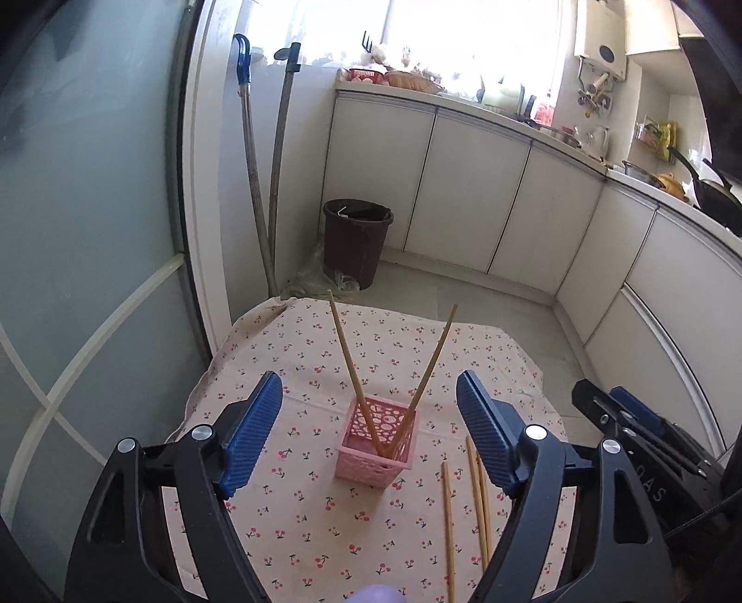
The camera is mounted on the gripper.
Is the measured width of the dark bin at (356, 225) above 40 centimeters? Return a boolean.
false
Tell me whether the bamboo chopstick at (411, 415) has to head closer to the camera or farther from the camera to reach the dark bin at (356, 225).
farther
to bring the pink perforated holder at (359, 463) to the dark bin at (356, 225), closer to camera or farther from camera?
farther
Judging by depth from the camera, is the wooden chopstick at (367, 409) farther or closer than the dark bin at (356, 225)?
closer
